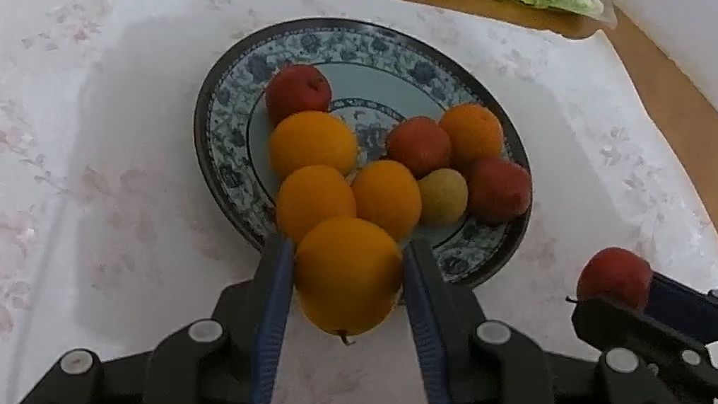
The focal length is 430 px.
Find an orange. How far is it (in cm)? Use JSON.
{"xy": [387, 192], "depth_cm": 16.9}
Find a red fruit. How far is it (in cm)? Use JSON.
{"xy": [297, 87], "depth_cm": 19.5}
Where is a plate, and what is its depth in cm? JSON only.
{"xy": [387, 78], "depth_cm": 26.0}
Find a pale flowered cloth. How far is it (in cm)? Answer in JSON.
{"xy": [30, 209], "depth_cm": 15.2}
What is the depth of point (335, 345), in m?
0.156
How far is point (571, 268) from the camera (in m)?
0.210
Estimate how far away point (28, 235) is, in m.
0.144
